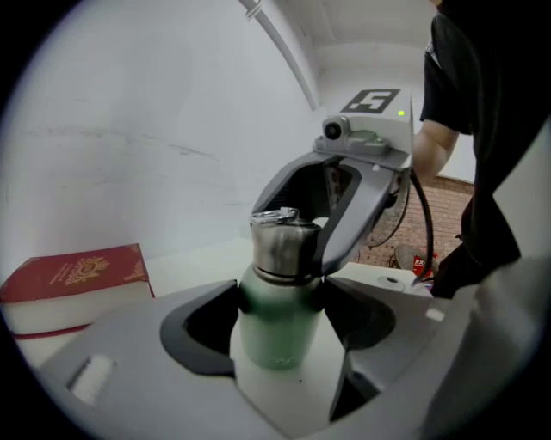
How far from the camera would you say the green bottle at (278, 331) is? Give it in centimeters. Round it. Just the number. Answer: 9
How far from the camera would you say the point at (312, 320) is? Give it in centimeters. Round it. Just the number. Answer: 9
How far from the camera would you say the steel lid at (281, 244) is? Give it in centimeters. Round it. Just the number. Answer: 8
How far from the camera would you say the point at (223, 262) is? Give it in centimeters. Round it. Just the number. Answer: 30
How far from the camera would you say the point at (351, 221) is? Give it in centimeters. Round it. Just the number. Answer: 7
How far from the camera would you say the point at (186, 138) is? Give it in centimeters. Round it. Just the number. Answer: 28
